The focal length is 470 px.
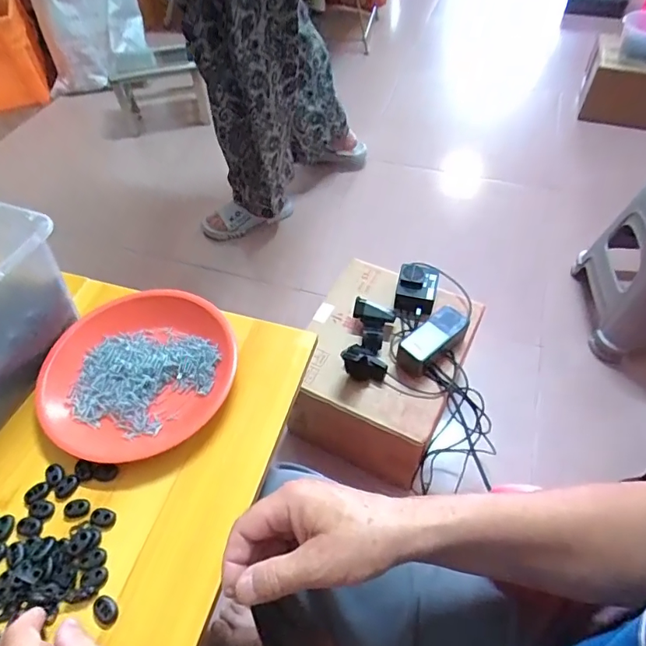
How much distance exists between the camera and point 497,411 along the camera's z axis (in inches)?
45.70

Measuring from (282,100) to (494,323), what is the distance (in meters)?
0.74

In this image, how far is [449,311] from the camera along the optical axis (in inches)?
31.25

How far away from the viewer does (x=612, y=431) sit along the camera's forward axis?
1.10 metres

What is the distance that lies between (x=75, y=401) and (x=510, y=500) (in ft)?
1.35

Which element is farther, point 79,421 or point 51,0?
point 51,0

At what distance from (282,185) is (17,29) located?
4.083 feet

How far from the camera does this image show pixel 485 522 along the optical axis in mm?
319

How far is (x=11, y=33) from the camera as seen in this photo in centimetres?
166.4

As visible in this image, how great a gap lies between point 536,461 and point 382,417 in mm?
627

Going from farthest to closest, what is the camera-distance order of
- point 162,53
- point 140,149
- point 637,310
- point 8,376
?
point 162,53 → point 140,149 → point 637,310 → point 8,376

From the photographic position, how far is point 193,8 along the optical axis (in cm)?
87.1

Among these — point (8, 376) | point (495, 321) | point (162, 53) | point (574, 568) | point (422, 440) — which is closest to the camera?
point (574, 568)

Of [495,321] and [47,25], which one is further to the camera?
[47,25]

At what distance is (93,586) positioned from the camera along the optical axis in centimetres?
37.6

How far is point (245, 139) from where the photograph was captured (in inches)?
43.09

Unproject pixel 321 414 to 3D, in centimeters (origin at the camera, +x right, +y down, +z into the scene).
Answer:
(-0.3, 16.1, 82.3)

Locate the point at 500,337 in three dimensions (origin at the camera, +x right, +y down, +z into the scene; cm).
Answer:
(43.4, 3.5, 113.9)

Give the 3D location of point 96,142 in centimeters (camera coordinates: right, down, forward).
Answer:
(-83.9, -66.9, 172.8)

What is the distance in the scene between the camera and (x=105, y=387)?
478mm

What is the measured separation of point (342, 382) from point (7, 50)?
1870 millimetres

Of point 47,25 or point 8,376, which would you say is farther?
point 47,25

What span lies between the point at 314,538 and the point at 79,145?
1.86 metres
